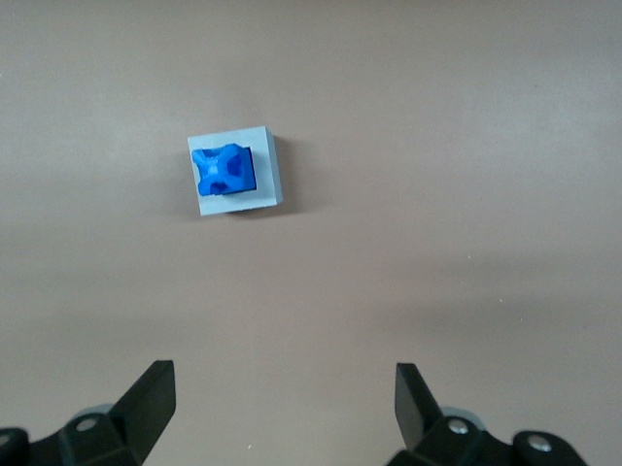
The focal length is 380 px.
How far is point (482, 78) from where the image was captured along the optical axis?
491mm

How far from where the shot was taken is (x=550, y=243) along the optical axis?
51.8 cm

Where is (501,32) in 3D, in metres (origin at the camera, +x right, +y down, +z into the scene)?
(0.243, -0.262, 0.483)

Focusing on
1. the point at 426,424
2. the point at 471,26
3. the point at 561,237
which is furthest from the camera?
the point at 561,237

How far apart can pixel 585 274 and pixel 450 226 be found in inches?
8.11

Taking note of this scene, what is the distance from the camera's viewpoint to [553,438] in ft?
0.291

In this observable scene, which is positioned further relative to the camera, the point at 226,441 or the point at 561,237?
the point at 226,441

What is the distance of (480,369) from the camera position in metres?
0.544

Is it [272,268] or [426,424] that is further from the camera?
[272,268]

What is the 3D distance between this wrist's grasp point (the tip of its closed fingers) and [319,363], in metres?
0.415

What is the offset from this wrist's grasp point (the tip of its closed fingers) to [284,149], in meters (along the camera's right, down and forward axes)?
(-0.032, -0.168, 0.351)

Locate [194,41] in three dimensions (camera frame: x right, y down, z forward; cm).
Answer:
(-15.9, -25.3, 48.9)

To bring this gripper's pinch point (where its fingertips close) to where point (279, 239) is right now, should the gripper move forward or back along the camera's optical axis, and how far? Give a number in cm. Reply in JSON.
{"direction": "forward", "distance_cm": 36.8}

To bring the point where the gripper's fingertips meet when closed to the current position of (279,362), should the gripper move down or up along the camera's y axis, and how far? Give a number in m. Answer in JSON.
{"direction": "down", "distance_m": 0.136}

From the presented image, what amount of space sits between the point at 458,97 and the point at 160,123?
0.400 metres

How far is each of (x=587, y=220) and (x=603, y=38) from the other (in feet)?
0.782

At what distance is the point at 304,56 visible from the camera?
19.29 inches

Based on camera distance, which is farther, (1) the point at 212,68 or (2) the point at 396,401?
(1) the point at 212,68

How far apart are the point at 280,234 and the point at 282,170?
8.8 centimetres

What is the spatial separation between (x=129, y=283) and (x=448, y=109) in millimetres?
504

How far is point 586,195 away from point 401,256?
266 millimetres

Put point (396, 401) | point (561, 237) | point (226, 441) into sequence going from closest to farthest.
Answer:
point (396, 401)
point (561, 237)
point (226, 441)

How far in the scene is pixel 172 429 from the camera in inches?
22.16

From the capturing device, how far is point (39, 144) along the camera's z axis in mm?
509

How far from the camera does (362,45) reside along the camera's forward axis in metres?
0.487

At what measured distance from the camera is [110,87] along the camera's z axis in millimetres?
498

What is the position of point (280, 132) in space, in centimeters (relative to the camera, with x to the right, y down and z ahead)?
(-4.7, -13.6, 50.3)
